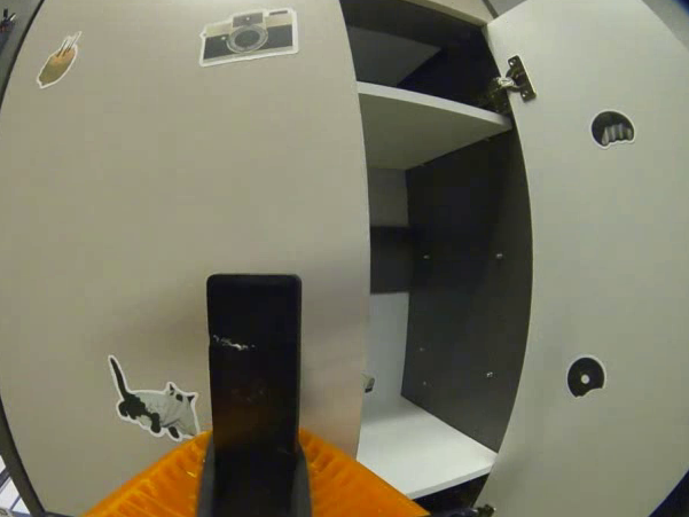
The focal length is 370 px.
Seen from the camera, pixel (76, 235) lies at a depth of 149 mm.
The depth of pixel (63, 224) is 149 mm.
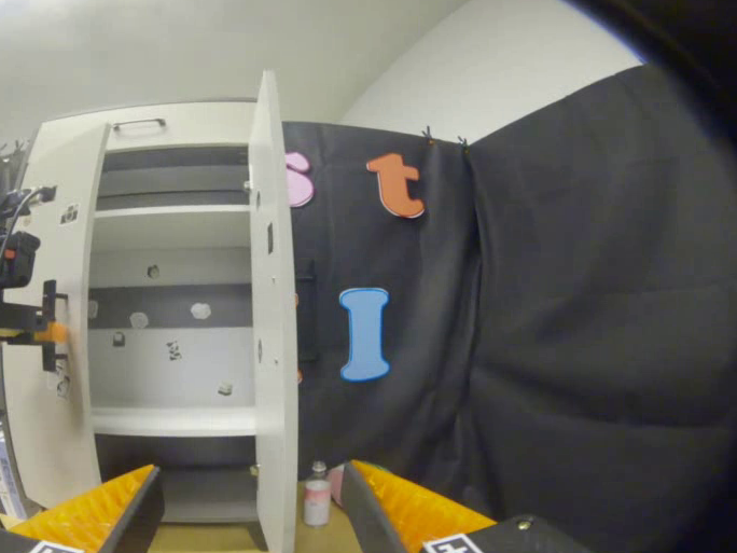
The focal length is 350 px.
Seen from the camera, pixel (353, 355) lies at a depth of 996 mm.
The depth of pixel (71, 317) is 324 mm.
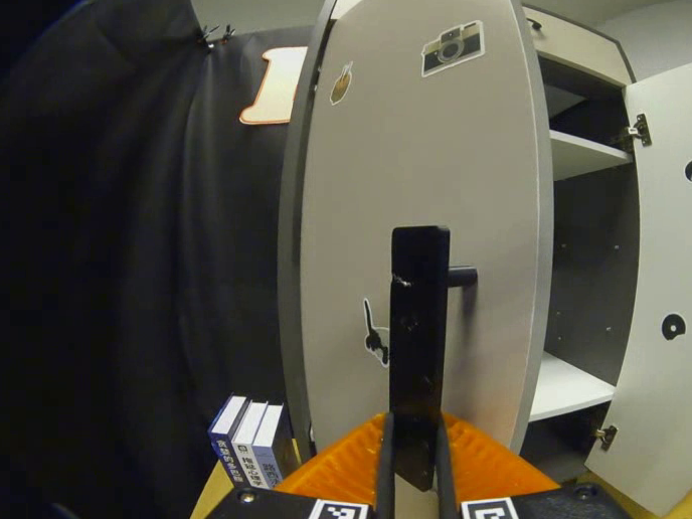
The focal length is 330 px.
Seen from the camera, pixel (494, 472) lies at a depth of 74 mm.
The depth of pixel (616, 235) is 360 mm.
